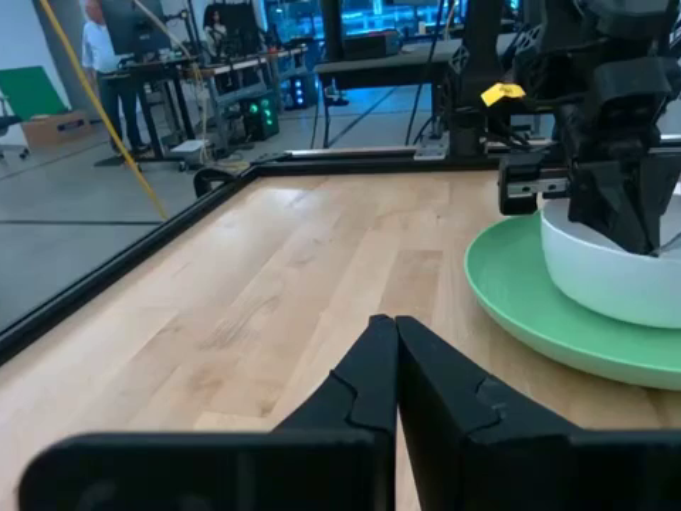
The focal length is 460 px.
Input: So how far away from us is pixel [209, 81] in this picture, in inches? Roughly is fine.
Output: 171 in
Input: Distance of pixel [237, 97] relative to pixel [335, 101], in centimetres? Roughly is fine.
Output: 356 cm
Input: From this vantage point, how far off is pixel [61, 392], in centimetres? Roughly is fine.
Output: 35 cm
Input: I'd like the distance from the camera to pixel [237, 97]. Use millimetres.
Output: 4574 mm
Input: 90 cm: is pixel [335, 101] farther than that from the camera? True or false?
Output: true
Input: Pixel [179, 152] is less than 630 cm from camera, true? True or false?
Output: true
